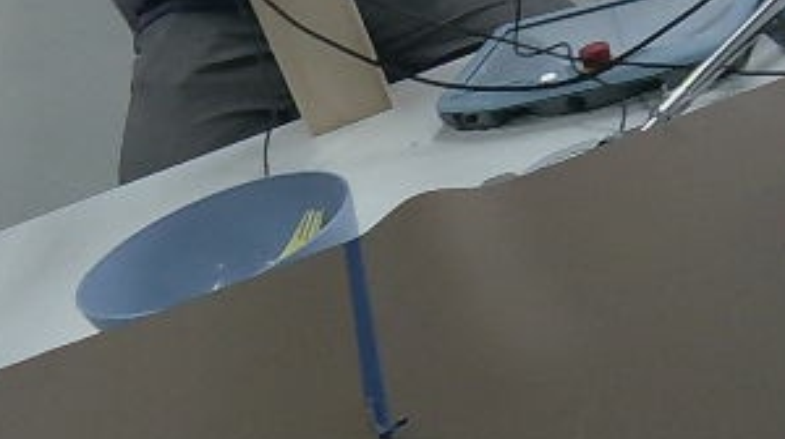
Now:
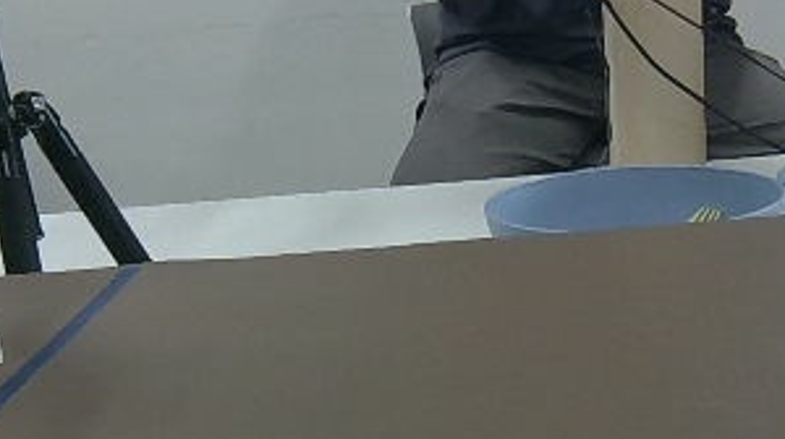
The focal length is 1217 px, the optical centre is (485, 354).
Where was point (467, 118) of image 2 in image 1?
[169, 93]
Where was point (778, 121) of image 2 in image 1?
[476, 8]
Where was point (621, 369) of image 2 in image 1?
out of view
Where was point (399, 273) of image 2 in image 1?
out of view
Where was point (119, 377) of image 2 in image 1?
out of view
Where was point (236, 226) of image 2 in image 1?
out of view
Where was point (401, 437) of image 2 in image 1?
out of view
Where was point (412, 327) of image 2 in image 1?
out of view
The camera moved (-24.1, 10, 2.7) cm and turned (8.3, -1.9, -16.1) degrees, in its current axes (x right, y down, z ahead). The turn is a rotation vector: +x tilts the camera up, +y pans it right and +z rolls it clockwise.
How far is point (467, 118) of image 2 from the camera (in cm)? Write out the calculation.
In image 1: (169, 93)
Lens distortion: small
With the camera's turn undone = (169, 93) rotated by (-8.3, 1.9, 16.1) degrees = (276, 203)
Disparity in x = 276 - 467 = -191 px
Pixels from centre = 276 - 485 = -209 px
Depth = (focal length * move right - pixels from centre * move ahead) / disparity = (1217 * (-24.1) - (-209) * 2.7) / (-191) = (-29329.7 - (-564.3)) / (-191) = -28765.4 / (-191) = 150.6 cm
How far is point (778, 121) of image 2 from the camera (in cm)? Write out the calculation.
In image 1: (476, 8)
Lens distortion: small
With the camera's turn undone = (476, 8) rotated by (-8.3, 1.9, 16.1) degrees = (585, 206)
Disparity in x = 585 - 778 = -193 px
Pixels from centre = 585 - 485 = 100 px
Depth = (focal length * move right - pixels from centre * move ahead) / disparity = (1217 * (-24.1) - 100 * 2.7) / (-193) = (-29329.7 - 270) / (-193) = -29599.7 / (-193) = 153.4 cm
